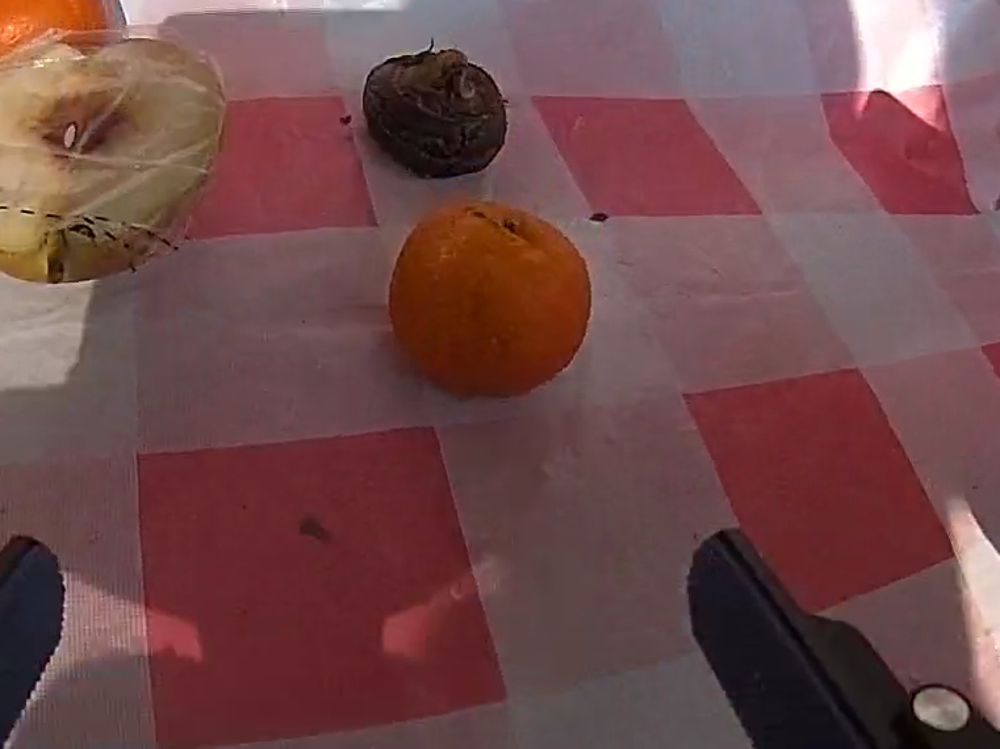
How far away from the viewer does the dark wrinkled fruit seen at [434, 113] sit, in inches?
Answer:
Depth: 7.6 in.
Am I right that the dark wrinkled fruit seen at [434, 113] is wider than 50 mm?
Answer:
No
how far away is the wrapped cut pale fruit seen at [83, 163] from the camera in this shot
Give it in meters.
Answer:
Roughly 0.151 m.
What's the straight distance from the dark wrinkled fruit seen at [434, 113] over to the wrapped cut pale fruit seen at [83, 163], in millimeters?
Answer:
Roughly 86 mm.
